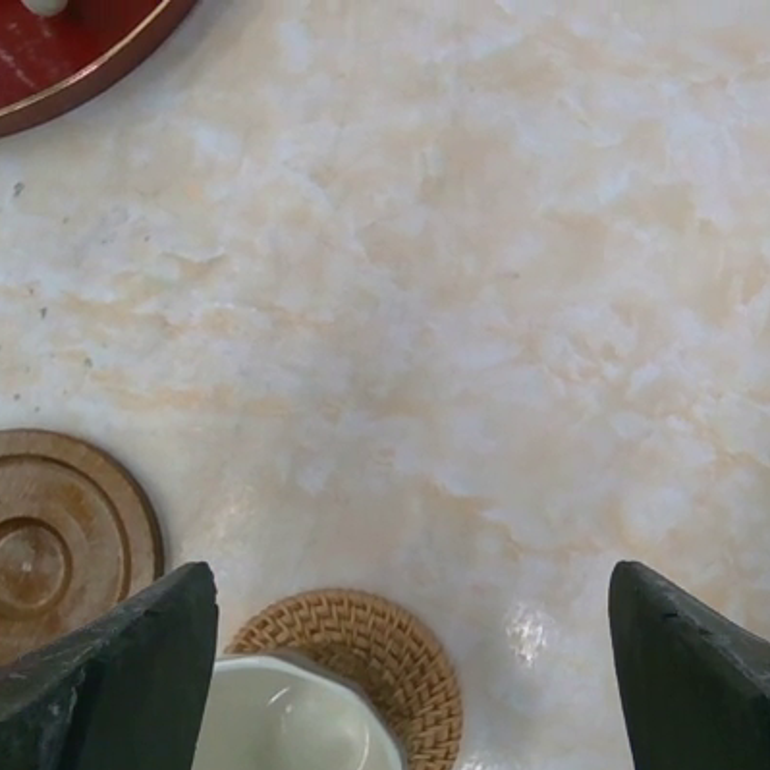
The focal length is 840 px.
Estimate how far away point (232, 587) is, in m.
0.335
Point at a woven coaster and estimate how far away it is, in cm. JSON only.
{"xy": [357, 635], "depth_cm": 32.8}
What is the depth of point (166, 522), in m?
0.338
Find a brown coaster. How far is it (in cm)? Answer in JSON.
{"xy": [22, 541], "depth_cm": 33.0}
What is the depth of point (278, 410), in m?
0.343
